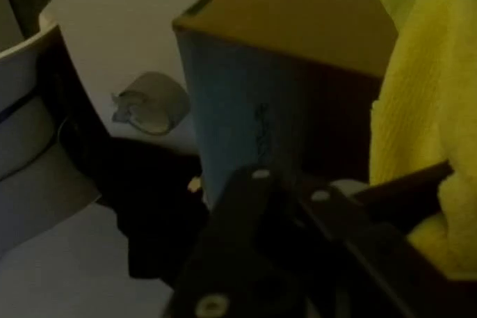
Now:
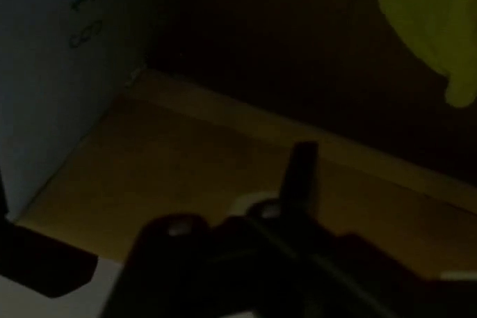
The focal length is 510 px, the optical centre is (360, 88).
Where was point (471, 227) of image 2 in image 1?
out of view
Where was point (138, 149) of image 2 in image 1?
hidden
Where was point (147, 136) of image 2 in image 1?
hidden
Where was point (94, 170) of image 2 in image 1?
hidden
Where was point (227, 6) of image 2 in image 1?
[354, 109]
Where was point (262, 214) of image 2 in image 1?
on the gripper
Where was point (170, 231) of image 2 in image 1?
on the gripper
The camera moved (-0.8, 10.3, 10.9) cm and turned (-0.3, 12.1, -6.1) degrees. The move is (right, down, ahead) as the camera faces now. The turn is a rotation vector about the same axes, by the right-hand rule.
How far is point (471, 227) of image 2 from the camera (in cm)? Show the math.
In image 1: out of view, so can't triangulate
Depth by eye: about 46.3 cm
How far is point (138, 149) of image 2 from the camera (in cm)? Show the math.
In image 1: hidden, so can't triangulate
Depth by eye: about 44.6 cm
